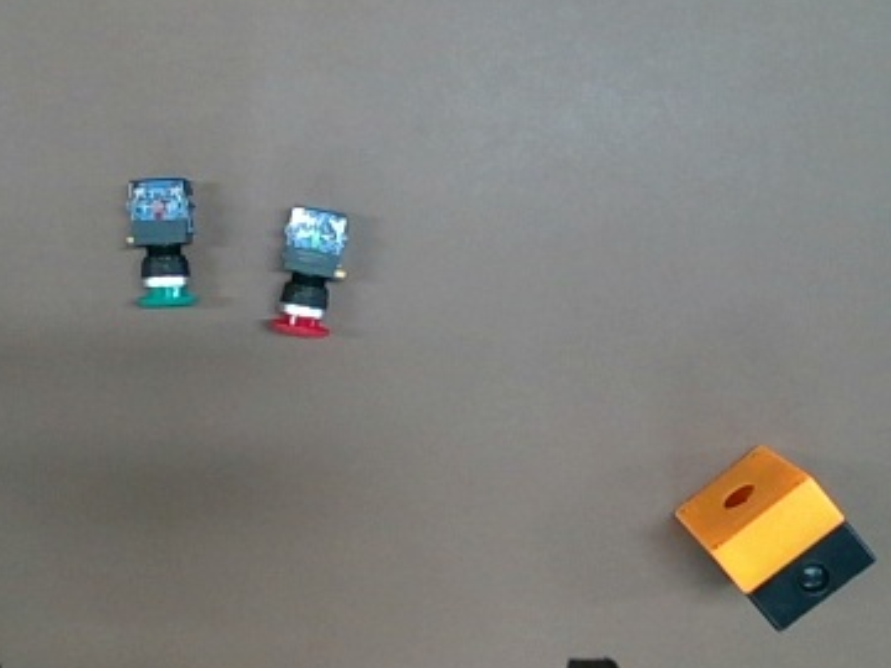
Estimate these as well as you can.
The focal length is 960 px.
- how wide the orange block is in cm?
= 7
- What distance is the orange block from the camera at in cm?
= 54
